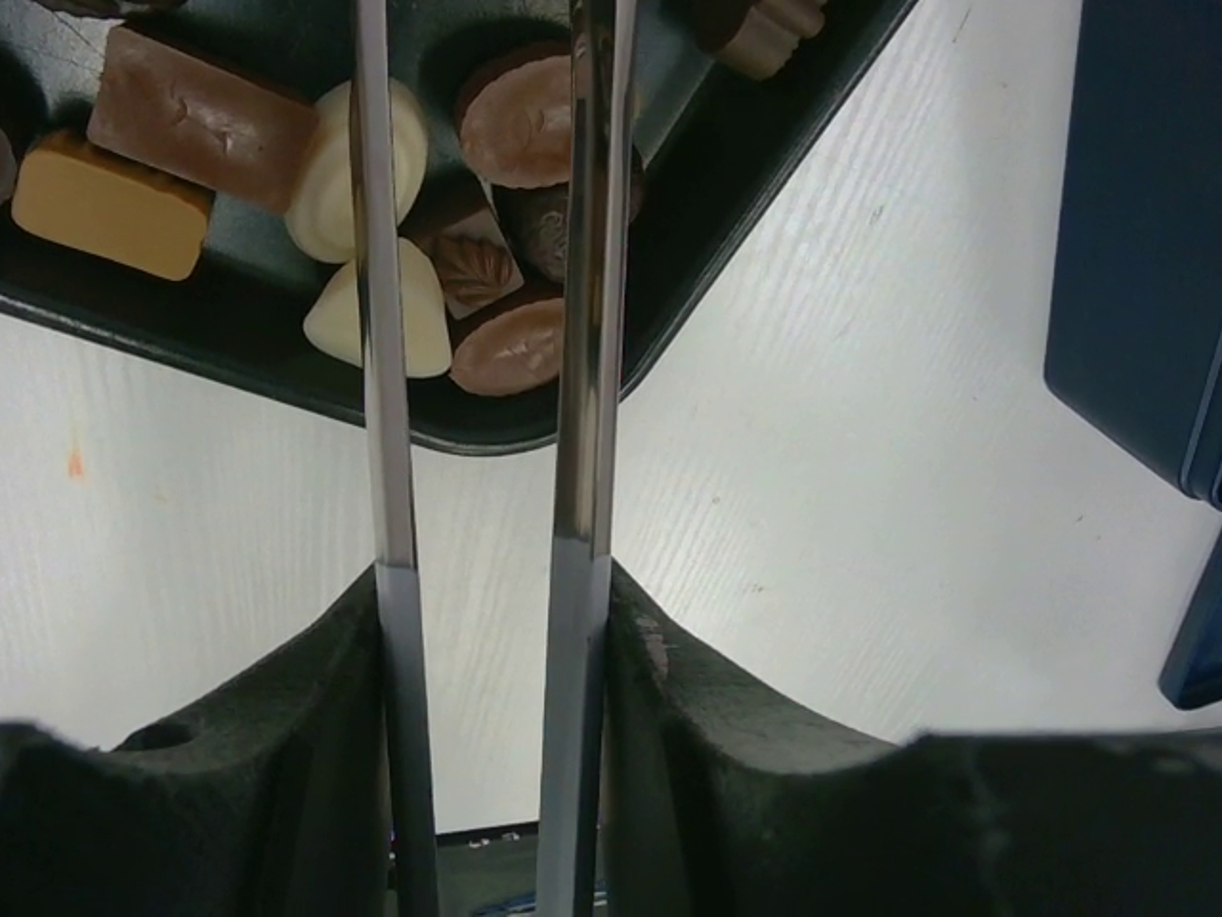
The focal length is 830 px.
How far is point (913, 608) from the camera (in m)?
0.33
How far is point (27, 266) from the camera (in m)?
0.15
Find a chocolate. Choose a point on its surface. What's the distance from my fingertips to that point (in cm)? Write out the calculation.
Where the fingertips would meet: pixel (496, 565), depth ~ 14.9 cm
Chocolate: pixel (188, 115), depth ~ 14.4 cm
Forward = object depth - fingertip depth = 14.4 - 14.9 = -0.5 cm
Right of the fingertips ~ -5.4 cm
Down from the fingertips ~ -7.9 cm
Distance = sqrt(forward**2 + right**2 + down**2) = sqrt((-0.5)**2 + (-5.4)**2 + (-7.9)**2) = 9.6 cm
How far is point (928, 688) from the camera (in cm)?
37.3
